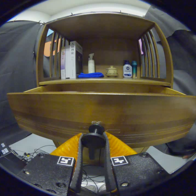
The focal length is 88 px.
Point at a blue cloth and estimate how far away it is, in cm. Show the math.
Position in the image: (90, 75)
Edge pixels: (77, 75), (103, 74)
Span in the image = √((103 − 77)² + (75 − 74)²) = 26 px
Real span ≈ 14.7 cm
Distance from the camera = focal length × real span / span in the image = 88 × 14.7 / 26 = 49.8 cm
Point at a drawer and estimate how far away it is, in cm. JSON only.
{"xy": [106, 112], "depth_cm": 13.2}
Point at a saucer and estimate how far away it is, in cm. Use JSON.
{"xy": [111, 71], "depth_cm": 52.1}
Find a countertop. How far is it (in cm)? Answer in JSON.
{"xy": [106, 81], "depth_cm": 27.7}
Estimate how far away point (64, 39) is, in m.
0.45
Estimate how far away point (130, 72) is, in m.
0.55
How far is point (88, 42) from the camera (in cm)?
54.0
